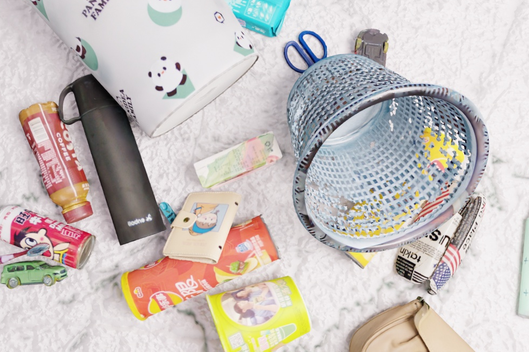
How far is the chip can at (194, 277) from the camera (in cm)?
69.1
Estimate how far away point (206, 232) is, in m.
0.672
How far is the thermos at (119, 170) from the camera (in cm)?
70.6
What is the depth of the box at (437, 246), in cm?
70.3
